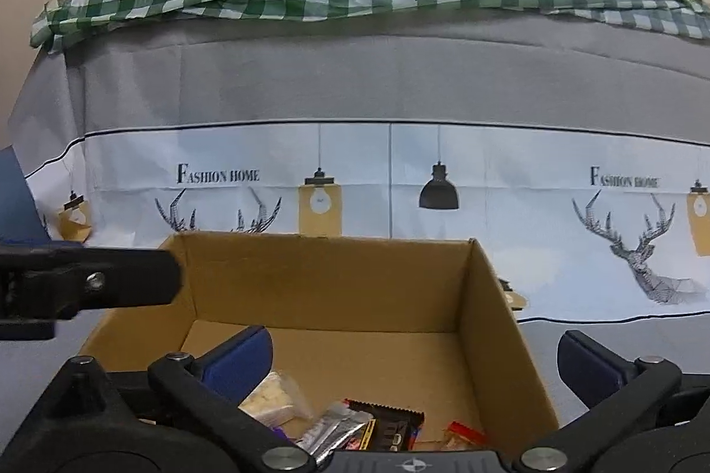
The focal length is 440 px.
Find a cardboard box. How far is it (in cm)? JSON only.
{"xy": [397, 323], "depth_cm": 41.3}
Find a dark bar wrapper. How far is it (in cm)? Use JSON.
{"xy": [397, 426], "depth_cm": 28.7}
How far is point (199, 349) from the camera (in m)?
0.364
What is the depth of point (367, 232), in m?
0.596
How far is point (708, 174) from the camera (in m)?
0.638
